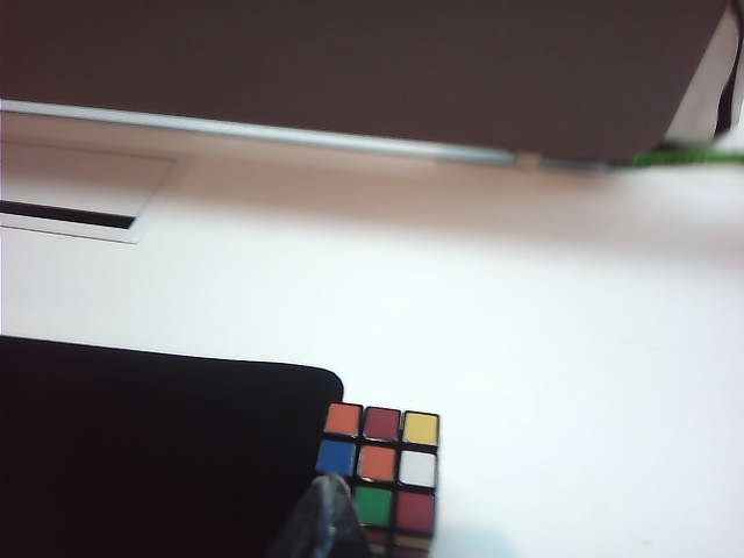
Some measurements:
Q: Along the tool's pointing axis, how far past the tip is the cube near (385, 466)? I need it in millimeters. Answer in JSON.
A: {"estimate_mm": 99}
